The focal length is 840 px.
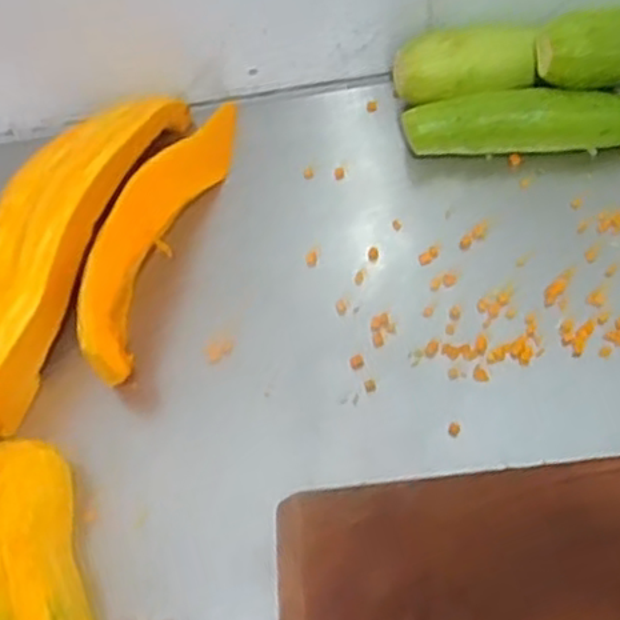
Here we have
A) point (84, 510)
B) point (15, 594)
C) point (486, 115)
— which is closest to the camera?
point (15, 594)

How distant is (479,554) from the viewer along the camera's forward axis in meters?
0.572

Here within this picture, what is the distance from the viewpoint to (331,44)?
79.1 cm

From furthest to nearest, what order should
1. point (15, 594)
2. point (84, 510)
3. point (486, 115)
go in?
point (486, 115) → point (84, 510) → point (15, 594)

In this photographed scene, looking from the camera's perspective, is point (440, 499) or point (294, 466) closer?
point (440, 499)

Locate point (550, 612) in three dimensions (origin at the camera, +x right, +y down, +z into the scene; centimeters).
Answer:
(16.3, 20.6, 55.4)

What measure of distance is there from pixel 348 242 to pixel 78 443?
275 mm

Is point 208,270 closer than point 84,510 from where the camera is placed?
No

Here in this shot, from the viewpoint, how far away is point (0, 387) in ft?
2.150

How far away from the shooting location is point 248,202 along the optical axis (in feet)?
2.533

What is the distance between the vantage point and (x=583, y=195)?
0.737 metres

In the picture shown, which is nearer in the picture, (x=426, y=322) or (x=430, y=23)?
(x=426, y=322)

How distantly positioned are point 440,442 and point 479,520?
0.271 feet

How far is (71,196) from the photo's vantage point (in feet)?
2.244

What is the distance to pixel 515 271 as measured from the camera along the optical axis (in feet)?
2.317

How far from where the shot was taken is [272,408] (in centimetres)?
67.5

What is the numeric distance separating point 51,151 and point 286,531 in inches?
14.54

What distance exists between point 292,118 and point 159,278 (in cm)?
20.8

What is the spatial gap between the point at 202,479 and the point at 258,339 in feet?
0.406

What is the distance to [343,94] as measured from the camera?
0.823m

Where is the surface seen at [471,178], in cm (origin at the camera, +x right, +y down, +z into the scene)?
(15.0, -12.2, 76.0)

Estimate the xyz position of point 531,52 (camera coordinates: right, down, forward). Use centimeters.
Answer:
(20.2, -23.5, 74.2)

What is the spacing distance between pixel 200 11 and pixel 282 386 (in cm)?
33.6
